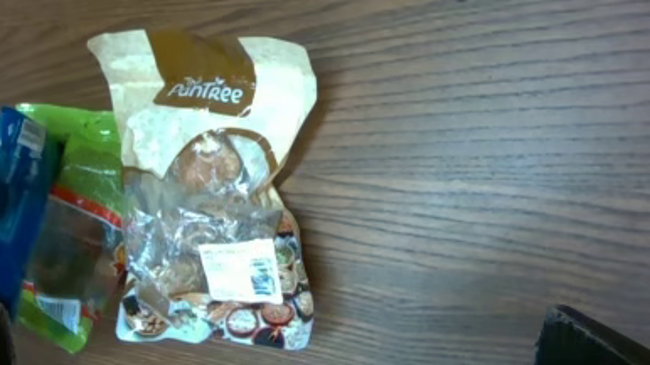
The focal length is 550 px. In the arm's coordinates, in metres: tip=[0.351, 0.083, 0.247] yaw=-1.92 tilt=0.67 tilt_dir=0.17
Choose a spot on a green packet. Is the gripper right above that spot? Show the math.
Green packet: pixel (66, 238)
Going straight down, the gripper lands at: (426, 247)
Gap right in the image ≈ -0.242 m
Gap up in the image ≈ 0.000 m
Image right, in the arm's axes = (cos(yaw), sin(yaw)) = (cos(-1.92), sin(-1.92)) = (-0.342, -0.940)
Image up, in the arm's axes = (-sin(yaw), cos(yaw)) = (0.940, -0.342)
Move = gap right * image right + gap up * image up = -0.242 * (-0.342, -0.940) + 0.000 * (0.940, -0.342) = (0.083, 0.227) m
New position = tip + move = (0.351, 0.083) + (0.083, 0.227) = (0.434, 0.310) m
Length of the move = sqrt(0.083^2 + 0.227^2) = 0.242 m
Lined up (within 0.02 m)? 0.242 >= 0.02, so no
